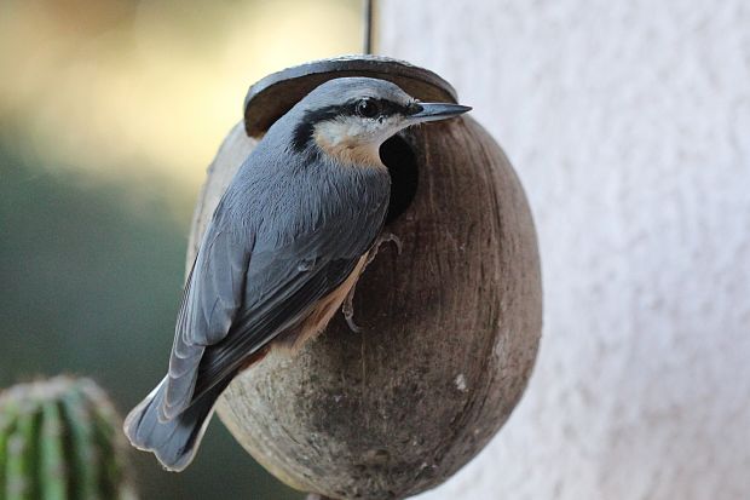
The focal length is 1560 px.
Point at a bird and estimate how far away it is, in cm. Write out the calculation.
Position in the image: (280, 252)
Endpoints: (153, 452), (388, 81)
Size in the image = sqrt((388 - 153)**2 + (452 - 81)**2) = 439 px
Physical size ~ 12.4 cm
Distance from the camera = focal length * physical size / size in the image = 1560 * 12.4 / 439 = 44.1 cm
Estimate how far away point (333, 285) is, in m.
0.434
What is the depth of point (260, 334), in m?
0.424
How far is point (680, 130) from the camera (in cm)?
57.4
